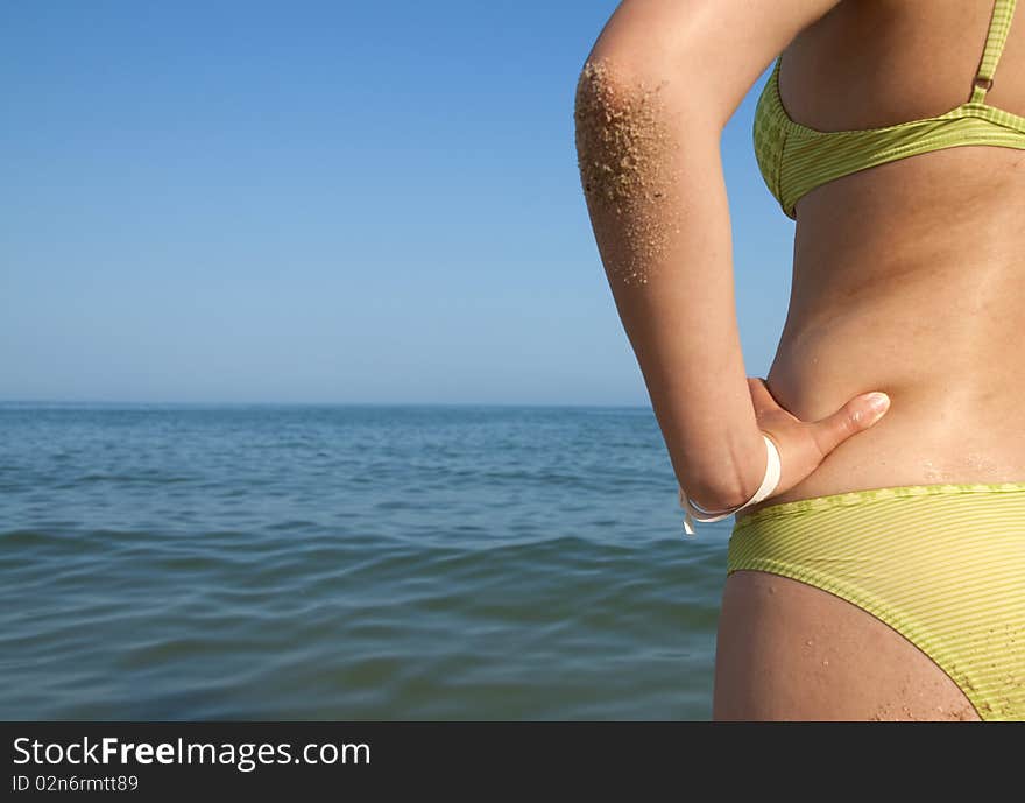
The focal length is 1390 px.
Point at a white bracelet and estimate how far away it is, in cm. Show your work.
Pixel: (753, 500)
Endpoints: (684, 526), (778, 464)
Apparent span = √((778 − 684)² + (526 − 464)²) = 113 px
Real span ≈ 6.3 cm
Distance = focal length × real span / apparent span = 1390 × 6.3 / 113 = 77.5 cm
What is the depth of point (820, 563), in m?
0.754
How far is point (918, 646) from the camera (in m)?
0.736
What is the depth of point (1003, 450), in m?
0.779
